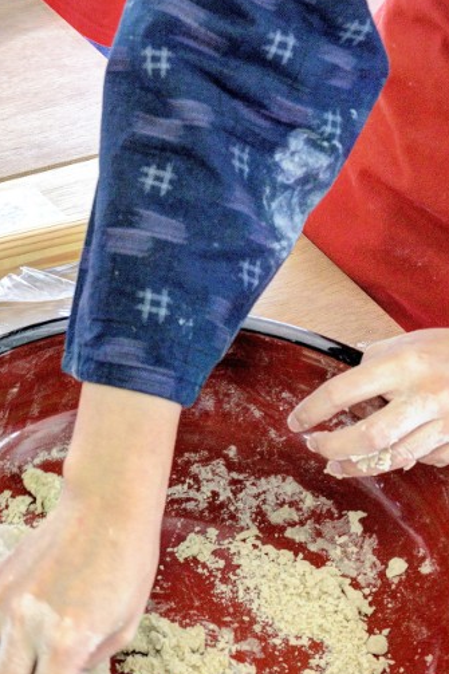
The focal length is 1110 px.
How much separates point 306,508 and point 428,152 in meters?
0.44

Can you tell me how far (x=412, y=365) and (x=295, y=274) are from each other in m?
0.33

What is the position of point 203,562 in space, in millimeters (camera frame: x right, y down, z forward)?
(-18, 188, 921)

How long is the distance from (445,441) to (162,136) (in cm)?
33

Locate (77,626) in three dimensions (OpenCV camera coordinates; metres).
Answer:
(-0.09, 0.17, 0.64)

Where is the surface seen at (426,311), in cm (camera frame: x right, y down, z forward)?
(22, -3, 124)

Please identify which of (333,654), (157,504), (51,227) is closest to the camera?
(157,504)

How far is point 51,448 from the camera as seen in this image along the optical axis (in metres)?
0.95

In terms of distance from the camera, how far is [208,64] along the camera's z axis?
72cm

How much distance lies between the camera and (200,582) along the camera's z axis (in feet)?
2.97

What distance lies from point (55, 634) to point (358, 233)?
71cm

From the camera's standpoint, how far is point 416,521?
0.90 meters

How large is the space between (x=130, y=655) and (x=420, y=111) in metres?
0.66

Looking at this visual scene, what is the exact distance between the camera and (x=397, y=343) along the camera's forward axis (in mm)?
885

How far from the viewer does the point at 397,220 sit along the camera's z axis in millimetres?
1239

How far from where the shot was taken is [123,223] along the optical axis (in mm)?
686

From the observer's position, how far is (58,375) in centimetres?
93

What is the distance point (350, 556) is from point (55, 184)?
1.83 feet

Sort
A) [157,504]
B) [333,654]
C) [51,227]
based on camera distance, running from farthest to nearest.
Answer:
[51,227] > [333,654] > [157,504]

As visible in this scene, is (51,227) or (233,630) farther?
(51,227)

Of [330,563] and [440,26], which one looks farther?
[440,26]

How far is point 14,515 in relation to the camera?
35.7 inches

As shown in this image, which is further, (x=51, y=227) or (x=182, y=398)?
(x=51, y=227)
